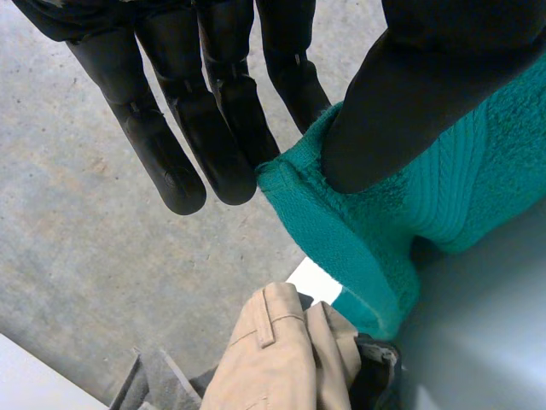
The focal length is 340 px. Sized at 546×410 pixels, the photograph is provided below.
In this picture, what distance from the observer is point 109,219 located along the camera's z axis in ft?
2.005

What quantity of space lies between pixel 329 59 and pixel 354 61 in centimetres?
5.6

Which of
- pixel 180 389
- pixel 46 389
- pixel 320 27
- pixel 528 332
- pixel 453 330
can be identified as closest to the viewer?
pixel 528 332

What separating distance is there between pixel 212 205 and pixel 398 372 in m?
0.472

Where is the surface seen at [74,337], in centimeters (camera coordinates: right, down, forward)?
(-35.9, 23.4, 59.8)

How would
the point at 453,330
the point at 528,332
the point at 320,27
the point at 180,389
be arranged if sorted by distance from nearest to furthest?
the point at 528,332 → the point at 453,330 → the point at 180,389 → the point at 320,27

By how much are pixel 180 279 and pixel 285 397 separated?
461 mm

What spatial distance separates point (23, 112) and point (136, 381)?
0.494m

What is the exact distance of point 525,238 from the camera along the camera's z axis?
0.886 ft

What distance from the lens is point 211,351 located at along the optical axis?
649 mm

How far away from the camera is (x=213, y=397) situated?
0.869 feet

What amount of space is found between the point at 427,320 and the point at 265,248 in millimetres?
411

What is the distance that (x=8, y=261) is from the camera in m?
0.577

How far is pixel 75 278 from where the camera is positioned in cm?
59.9

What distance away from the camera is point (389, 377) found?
0.244 meters

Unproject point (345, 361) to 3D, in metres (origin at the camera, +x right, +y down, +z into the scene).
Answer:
(0.055, 0.119, 0.258)

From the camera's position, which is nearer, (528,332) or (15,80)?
(528,332)

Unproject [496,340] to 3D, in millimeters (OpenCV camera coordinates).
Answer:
(157, 93, 233)

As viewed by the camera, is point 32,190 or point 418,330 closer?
point 418,330

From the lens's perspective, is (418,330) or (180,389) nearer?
(418,330)

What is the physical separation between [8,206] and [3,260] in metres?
0.094

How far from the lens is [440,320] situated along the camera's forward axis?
280 mm

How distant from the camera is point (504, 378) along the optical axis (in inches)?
8.34
